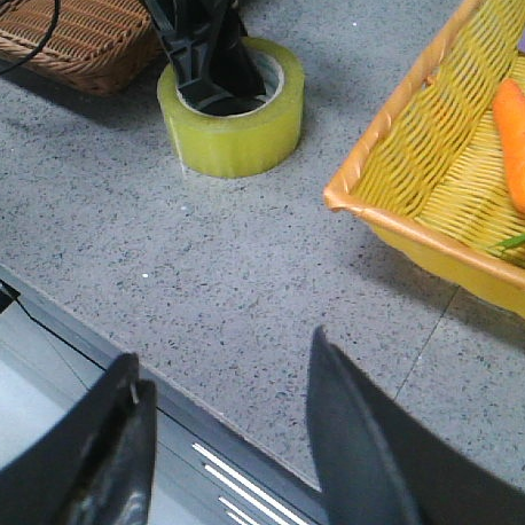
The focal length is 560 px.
1. Report the depth value at the tape seen at (239, 146). Use m. No need to be exact. Tell me briefly.
Depth: 0.42 m.
2. How far are you from the yellow basket seen at (420, 175)? Measure from the fingertips. Use m. No need to be exact. Tell me briefly.
About 0.29 m from the yellow basket seen at (420, 175).
3. so is the tape seen at (239, 146) left of the tool tip or what
no
